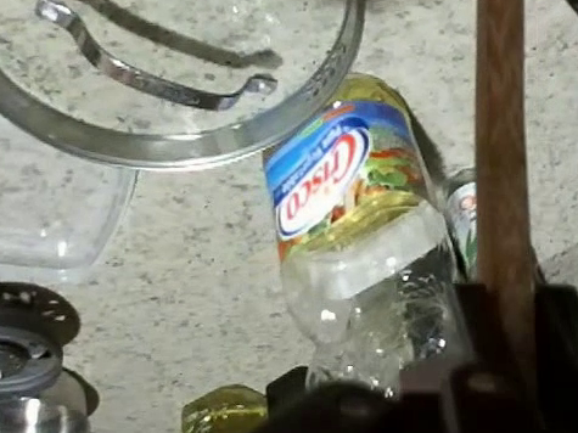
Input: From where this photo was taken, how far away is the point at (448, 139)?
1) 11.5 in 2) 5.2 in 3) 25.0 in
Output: 3
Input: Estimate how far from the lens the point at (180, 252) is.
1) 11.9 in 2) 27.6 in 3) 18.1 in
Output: 2
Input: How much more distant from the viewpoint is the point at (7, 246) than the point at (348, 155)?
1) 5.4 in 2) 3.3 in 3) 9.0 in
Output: 1
